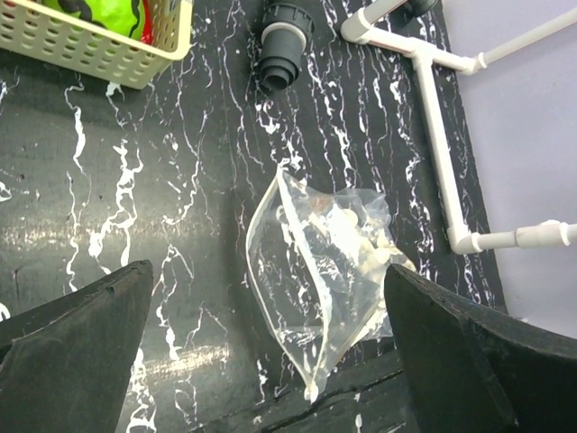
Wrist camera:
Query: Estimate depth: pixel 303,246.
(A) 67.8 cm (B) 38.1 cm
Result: B
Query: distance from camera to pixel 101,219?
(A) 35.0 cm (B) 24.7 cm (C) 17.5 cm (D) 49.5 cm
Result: A
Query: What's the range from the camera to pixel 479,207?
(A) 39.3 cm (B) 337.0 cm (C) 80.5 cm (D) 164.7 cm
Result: C
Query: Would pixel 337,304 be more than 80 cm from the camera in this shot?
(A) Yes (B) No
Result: B
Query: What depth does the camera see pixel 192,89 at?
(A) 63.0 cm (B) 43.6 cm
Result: B
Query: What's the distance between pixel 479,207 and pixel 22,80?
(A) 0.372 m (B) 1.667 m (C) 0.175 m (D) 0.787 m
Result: D
